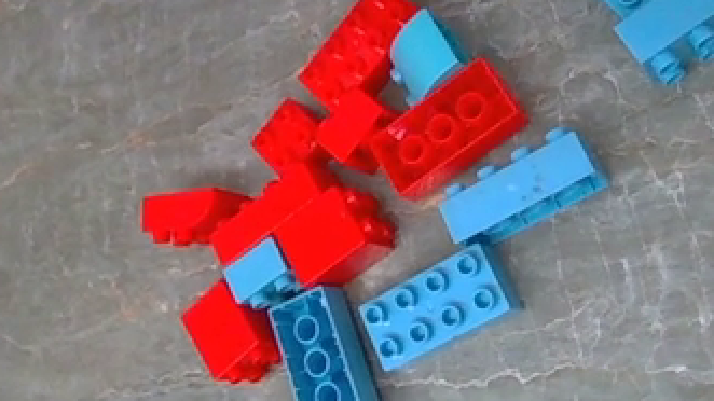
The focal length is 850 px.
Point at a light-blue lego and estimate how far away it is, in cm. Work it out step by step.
Position in the image: (460, 294)
Edge pixels: (371, 340), (503, 272)
Size in pixels = √((503 − 371)² + (340 − 272)²) = 148 px
Physical size ≈ 6.6 cm
Depth = focal length × physical size ÷ size in pixels = 850 × 6.6 ÷ 148 = 37.9 cm
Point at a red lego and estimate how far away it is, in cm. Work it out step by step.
Position in the image: (471, 115)
Edge pixels: (388, 175), (506, 88)
Size in pixels = √((506 − 388)² + (175 − 88)²) = 147 px
Physical size ≈ 6.5 cm
Depth = focal length × physical size ÷ size in pixels = 850 × 6.5 ÷ 147 = 37.6 cm
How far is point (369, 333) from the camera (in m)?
0.395
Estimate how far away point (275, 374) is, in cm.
42.0
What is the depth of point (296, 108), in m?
0.415
